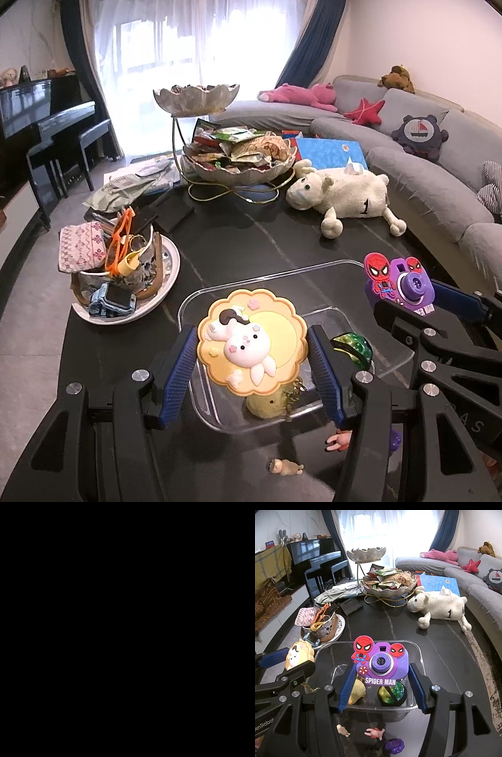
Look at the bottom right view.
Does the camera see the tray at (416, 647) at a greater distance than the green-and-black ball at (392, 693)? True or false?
true
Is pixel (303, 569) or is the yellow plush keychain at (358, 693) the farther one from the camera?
pixel (303, 569)
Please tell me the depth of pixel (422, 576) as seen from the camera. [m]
0.539 m
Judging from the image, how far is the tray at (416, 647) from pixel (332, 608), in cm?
34.0 cm
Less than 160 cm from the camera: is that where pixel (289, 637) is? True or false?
true
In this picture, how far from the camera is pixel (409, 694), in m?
0.252 m
